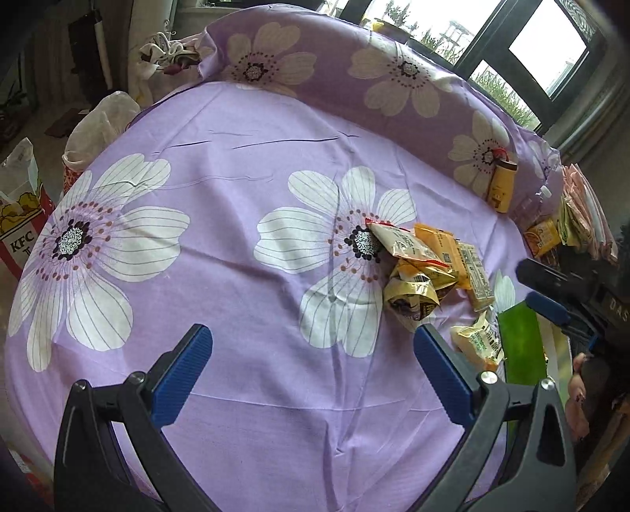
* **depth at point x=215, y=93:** 32.7 centimeters
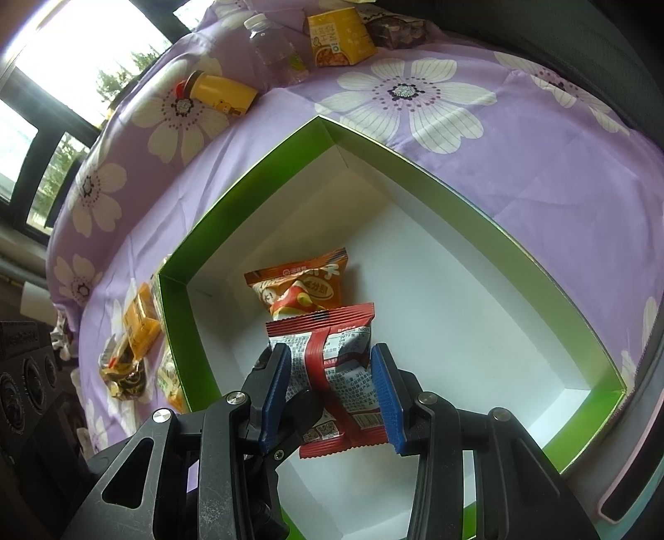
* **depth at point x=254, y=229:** 23.1 centimeters
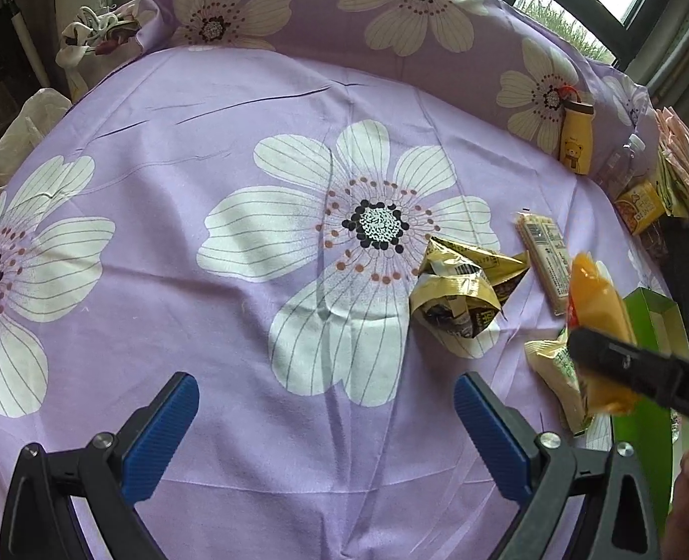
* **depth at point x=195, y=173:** 20.3 centimeters
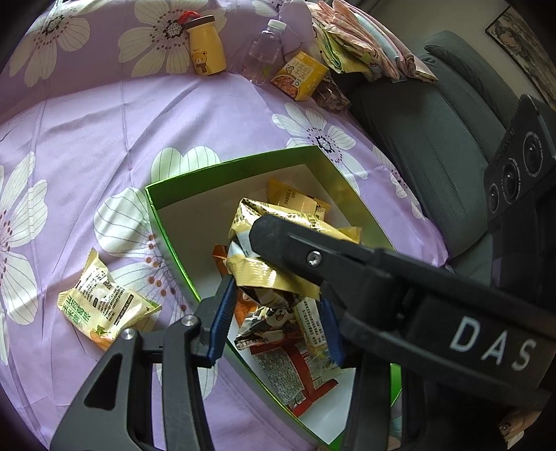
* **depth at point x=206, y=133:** 27.1 centimeters
